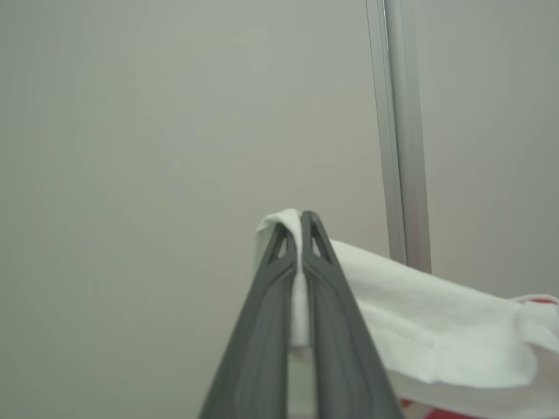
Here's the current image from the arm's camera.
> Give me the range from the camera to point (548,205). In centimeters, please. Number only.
45.0
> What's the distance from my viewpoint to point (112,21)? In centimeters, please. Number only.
37.2
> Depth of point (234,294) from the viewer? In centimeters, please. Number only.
40.7
